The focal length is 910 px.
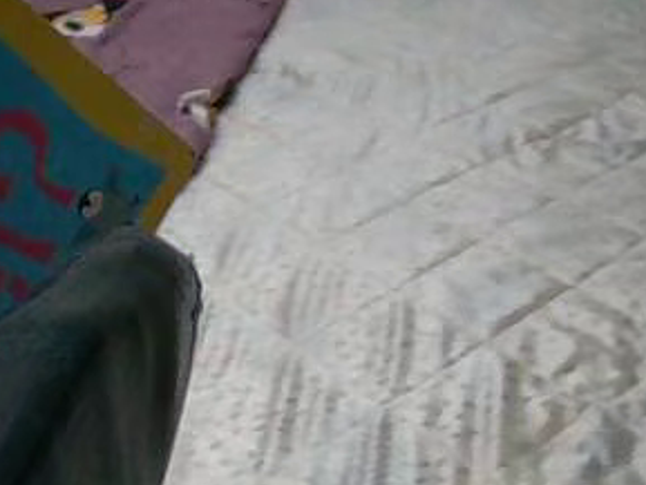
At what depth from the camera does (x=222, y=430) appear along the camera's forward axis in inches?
24.53

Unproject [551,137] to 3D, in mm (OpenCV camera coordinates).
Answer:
(231, -107, 903)

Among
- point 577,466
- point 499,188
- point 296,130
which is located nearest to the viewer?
point 577,466

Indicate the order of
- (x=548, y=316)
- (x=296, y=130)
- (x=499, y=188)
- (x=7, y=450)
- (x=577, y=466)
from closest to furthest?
1. (x=7, y=450)
2. (x=577, y=466)
3. (x=548, y=316)
4. (x=499, y=188)
5. (x=296, y=130)

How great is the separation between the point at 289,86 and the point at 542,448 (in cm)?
61.9

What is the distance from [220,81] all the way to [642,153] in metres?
0.480

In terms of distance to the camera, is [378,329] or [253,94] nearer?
[378,329]

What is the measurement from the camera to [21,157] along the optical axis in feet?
0.812

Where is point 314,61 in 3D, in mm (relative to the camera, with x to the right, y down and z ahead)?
(-10, -223, 1129)

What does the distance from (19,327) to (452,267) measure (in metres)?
0.680

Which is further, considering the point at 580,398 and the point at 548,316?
the point at 548,316

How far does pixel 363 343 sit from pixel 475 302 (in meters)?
0.095

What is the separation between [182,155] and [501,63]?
829mm

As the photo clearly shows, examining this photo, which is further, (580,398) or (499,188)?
(499,188)

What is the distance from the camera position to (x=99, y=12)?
124.8 cm

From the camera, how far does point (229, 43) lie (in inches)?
44.81

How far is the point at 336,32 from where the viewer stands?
3.939ft

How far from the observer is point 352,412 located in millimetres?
620

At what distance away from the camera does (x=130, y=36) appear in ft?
3.866

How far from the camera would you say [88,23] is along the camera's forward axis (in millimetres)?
1226

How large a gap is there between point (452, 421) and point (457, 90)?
515 mm

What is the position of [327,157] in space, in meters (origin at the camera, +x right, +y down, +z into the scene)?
(0.006, -0.085, 0.919)

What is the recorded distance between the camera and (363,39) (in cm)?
117.7
